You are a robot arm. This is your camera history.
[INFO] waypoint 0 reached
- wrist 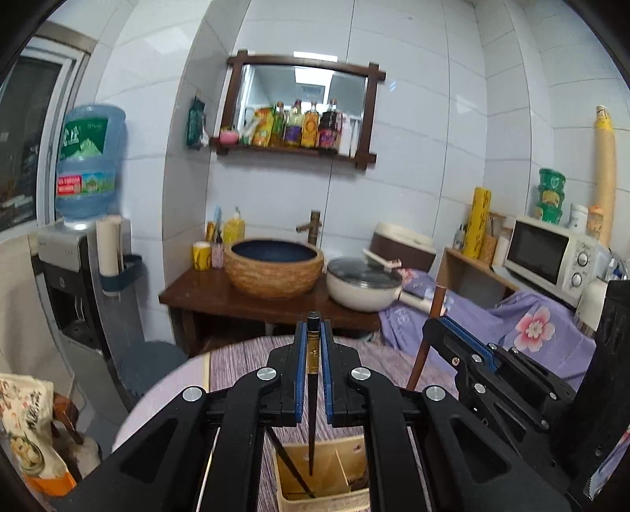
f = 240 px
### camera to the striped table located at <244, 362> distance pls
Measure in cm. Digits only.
49.6

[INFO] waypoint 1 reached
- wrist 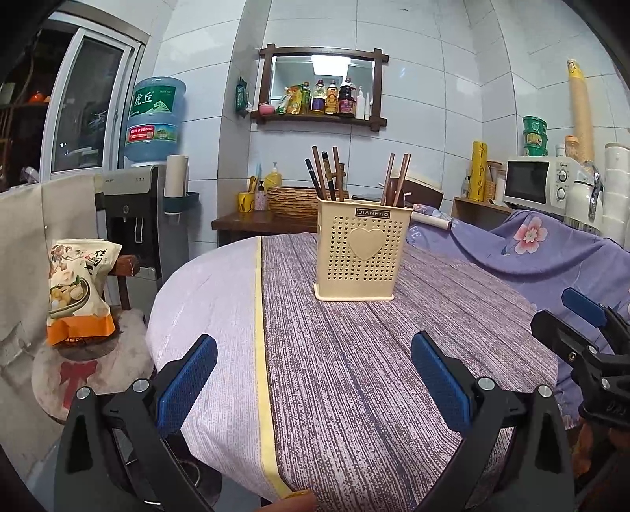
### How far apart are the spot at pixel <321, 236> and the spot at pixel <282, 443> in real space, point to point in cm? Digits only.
26.6

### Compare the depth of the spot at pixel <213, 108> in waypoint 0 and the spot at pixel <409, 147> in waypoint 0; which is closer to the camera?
spot at pixel <213, 108> in waypoint 0

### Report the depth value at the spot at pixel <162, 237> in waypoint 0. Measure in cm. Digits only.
72.1

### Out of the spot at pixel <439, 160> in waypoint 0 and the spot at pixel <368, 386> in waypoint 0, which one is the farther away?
spot at pixel <439, 160> in waypoint 0

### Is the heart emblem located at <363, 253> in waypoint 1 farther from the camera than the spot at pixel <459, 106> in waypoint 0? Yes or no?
no

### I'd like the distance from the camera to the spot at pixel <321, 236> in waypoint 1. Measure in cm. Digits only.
34.2

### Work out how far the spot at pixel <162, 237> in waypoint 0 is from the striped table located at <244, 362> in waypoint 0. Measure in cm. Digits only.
54.1

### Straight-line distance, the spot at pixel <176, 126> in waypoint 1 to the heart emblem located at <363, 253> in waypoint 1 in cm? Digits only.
98.9

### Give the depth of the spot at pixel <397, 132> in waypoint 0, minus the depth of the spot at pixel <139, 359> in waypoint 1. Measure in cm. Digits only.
68.9

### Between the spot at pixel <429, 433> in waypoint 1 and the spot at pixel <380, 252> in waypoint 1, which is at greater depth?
spot at pixel <380, 252> in waypoint 1

